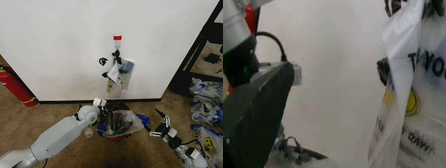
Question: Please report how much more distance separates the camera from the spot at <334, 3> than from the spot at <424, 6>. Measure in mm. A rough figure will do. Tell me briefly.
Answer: The depth of the spot at <334, 3> exceeds that of the spot at <424, 6> by 236 mm.

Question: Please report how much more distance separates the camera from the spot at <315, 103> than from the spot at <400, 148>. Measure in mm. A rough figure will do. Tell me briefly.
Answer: The depth of the spot at <315, 103> exceeds that of the spot at <400, 148> by 214 mm.

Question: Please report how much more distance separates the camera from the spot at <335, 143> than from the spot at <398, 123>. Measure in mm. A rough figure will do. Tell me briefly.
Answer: The depth of the spot at <335, 143> exceeds that of the spot at <398, 123> by 263 mm.

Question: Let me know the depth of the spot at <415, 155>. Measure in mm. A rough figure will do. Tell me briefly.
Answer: Seen from the camera, the spot at <415, 155> lies at a depth of 502 mm.

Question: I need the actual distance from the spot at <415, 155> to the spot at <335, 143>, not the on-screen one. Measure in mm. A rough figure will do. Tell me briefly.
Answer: The distance from the spot at <415, 155> to the spot at <335, 143> is 252 mm.

